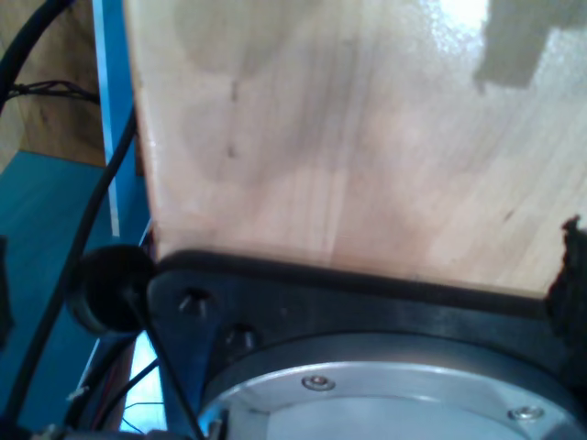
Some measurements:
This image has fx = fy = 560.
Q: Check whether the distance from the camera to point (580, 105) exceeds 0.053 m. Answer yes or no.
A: Yes.
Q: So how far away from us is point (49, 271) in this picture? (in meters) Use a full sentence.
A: The camera is separated from point (49, 271) by 0.934 m.
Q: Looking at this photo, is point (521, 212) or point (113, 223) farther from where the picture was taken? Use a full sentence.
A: Comparing point (521, 212) with point (113, 223), the object at greater depth is point (113, 223).
